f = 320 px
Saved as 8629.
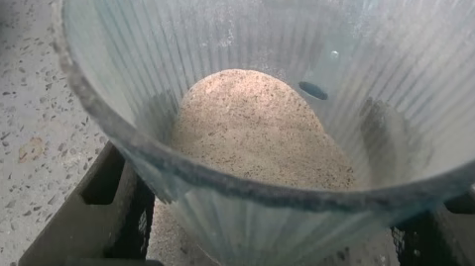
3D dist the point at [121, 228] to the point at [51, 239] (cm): 1.4
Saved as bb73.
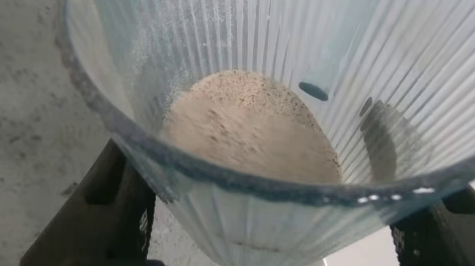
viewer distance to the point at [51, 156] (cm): 18.1
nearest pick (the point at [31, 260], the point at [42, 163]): point at [31, 260]
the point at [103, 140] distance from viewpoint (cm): 20.9
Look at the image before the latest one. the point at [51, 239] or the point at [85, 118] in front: point at [51, 239]
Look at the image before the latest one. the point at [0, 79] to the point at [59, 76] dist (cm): 3.2
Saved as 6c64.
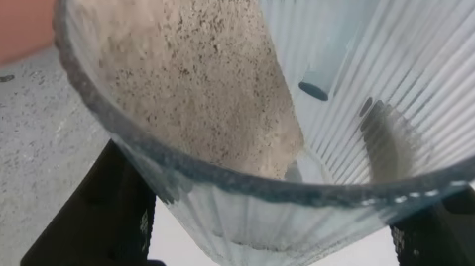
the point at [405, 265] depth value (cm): 9.1
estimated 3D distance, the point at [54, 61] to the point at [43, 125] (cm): 5.7
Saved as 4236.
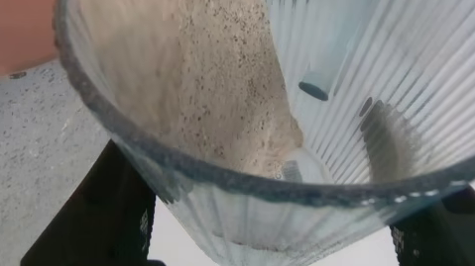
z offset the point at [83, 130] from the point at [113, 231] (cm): 21.9
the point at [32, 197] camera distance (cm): 28.6
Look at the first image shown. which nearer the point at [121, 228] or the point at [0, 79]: point at [121, 228]
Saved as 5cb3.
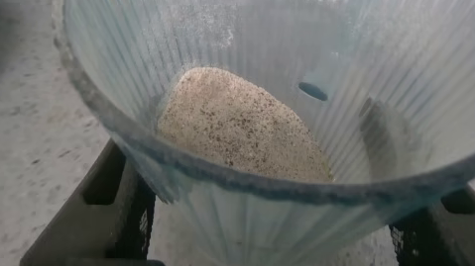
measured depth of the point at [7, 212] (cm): 18.3
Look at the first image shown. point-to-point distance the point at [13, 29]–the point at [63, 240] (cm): 18.8
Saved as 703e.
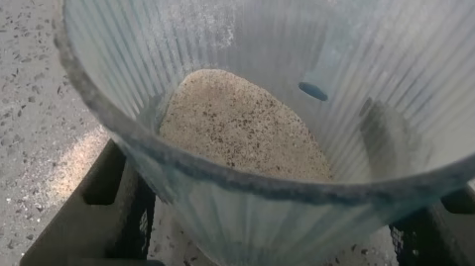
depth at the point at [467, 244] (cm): 7.0
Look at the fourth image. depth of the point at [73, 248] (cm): 6.8
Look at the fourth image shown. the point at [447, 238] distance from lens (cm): 7.3
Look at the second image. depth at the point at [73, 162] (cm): 19.2
